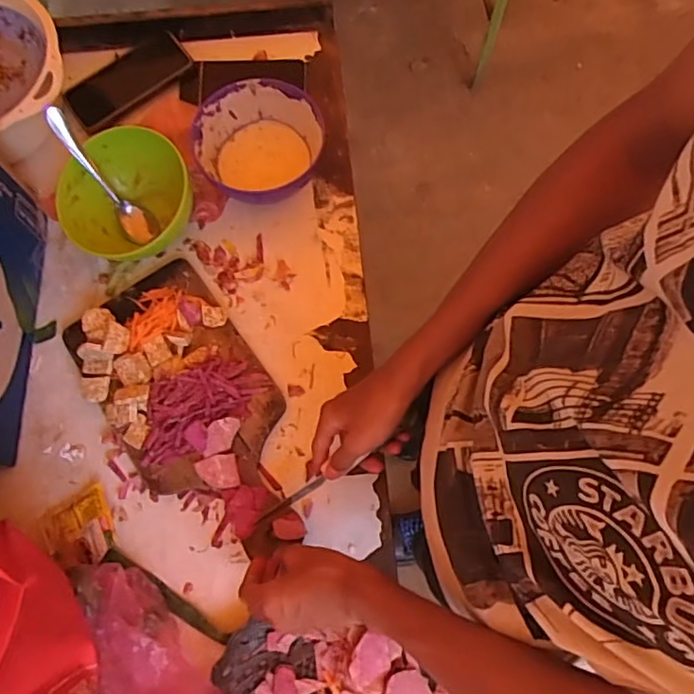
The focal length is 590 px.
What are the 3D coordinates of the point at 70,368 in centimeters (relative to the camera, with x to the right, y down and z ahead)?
(-31.3, 2.4, 66.4)

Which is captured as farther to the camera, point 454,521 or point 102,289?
point 102,289

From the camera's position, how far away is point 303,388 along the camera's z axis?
0.649 metres

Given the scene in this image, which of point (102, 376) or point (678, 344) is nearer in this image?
point (678, 344)

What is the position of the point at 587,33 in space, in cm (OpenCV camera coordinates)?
(67.8, -88.4, 165.7)

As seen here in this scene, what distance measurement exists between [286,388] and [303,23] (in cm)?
49.6

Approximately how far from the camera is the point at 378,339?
1.432 meters

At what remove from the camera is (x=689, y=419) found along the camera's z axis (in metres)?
0.233

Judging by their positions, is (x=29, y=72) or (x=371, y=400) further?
(x=29, y=72)

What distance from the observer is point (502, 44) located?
63.51 inches

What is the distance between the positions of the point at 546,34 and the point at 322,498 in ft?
5.136

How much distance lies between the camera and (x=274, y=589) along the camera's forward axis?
0.501m

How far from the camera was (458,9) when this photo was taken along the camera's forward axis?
162.3 cm

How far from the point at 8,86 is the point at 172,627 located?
652 mm

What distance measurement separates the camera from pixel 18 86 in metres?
0.715

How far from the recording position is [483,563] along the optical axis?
37.7 cm

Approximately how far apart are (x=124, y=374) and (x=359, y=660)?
0.372 m

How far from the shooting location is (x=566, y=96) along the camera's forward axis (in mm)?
1611

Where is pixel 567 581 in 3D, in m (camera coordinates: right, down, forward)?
(0.118, 0.125, 0.314)

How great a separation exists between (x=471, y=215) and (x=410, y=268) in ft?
0.728

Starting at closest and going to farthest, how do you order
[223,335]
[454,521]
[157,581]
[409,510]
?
[454,521]
[157,581]
[223,335]
[409,510]

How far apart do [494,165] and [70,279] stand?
1184 millimetres

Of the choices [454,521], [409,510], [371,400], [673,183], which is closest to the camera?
[673,183]
